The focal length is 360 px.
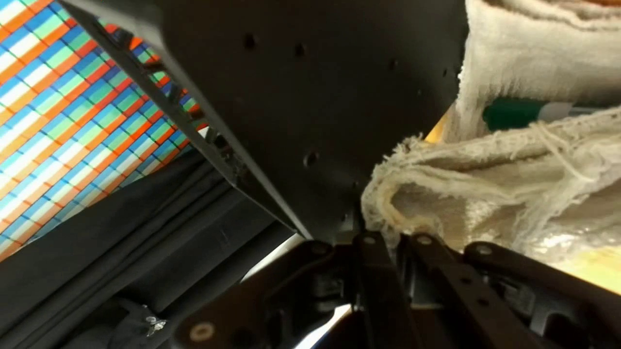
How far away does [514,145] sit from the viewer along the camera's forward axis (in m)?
0.142

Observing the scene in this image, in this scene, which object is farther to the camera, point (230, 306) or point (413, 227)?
point (413, 227)

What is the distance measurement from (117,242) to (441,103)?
61.6 centimetres

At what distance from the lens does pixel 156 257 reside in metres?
0.640

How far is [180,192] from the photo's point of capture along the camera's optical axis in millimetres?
660

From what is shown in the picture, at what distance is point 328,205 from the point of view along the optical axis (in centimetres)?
15.2

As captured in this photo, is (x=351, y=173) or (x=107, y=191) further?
(x=107, y=191)

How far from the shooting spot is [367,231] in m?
0.133

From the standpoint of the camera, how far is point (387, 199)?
154 mm

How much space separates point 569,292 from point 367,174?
0.087 metres

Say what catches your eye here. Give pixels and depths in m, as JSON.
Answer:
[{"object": "green marker", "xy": [512, 115], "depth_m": 0.195}, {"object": "cloth", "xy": [539, 57], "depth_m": 0.172}]

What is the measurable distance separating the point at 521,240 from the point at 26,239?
2.658ft

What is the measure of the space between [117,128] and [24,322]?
36.2 centimetres

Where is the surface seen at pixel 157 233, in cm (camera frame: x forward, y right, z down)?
(64.3, -27.9, 10.3)

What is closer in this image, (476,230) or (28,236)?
(476,230)

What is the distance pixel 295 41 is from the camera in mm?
99

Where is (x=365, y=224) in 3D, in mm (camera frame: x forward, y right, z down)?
(144, 22, 20)

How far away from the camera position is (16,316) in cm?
57.6
